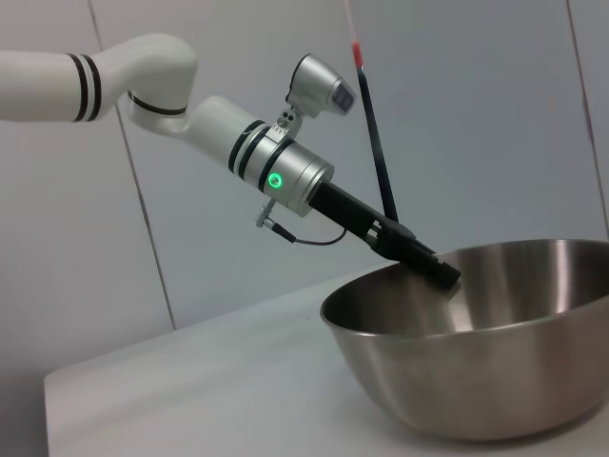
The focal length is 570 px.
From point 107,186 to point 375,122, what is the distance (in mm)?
448

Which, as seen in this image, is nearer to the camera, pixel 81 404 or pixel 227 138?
pixel 227 138

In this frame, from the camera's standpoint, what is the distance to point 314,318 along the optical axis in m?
0.772

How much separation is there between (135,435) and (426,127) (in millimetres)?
598

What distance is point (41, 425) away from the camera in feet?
2.622

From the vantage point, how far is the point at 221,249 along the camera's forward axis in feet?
2.962

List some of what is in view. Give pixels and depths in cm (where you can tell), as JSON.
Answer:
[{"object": "bowl", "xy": [475, 343], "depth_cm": 33.0}, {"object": "green indicator light", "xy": [277, 179]}]

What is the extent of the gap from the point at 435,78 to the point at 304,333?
16.18 inches

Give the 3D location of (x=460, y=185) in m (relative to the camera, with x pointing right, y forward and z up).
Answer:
(0.220, 0.851, 0.066)

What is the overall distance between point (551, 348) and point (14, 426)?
734 mm

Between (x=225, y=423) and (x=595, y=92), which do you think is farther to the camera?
(x=595, y=92)

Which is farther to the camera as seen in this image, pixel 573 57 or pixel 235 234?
pixel 235 234

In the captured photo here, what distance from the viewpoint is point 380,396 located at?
1.278ft

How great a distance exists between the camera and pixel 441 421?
36.2 centimetres

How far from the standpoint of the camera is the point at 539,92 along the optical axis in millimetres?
686

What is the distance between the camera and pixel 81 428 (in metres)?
0.560

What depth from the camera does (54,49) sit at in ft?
2.617

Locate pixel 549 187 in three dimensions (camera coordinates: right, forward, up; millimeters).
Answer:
(292, 712, 52)
